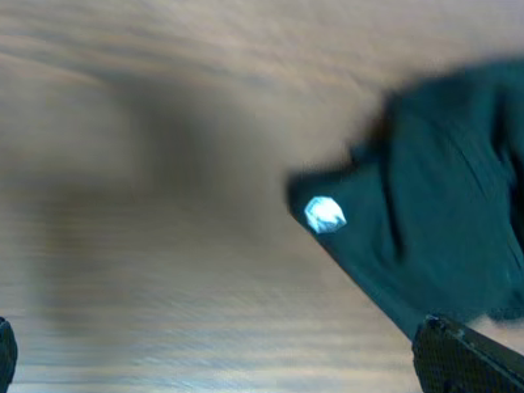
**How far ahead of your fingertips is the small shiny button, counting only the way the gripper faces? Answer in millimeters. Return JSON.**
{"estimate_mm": 147}

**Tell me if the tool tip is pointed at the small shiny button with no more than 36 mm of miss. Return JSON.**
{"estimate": false}

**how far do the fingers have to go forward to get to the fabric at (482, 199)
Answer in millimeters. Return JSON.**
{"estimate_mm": 167}

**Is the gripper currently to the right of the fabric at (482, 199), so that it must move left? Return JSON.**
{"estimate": false}

